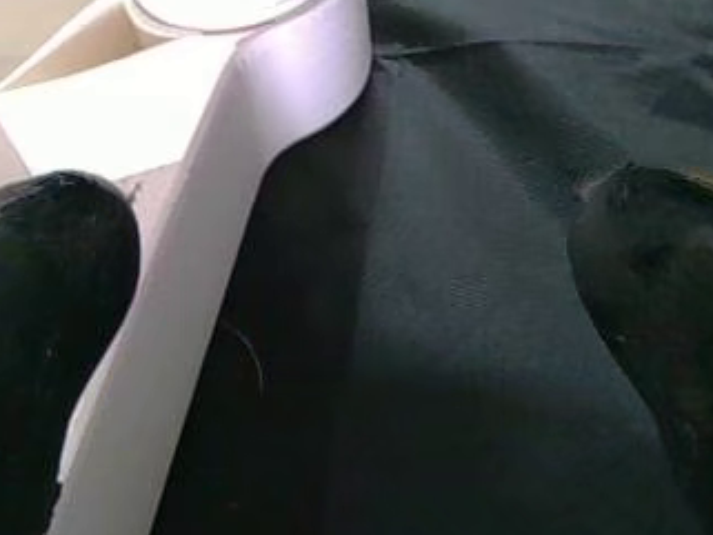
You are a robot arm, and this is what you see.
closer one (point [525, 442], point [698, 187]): Point [698, 187]
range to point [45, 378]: 7.5 cm
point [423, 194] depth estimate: 19.5 cm
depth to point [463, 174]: 19.6 cm
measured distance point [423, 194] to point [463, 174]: 1.0 cm
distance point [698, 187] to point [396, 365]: 9.3 cm
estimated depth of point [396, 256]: 18.5 cm
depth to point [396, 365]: 17.0 cm
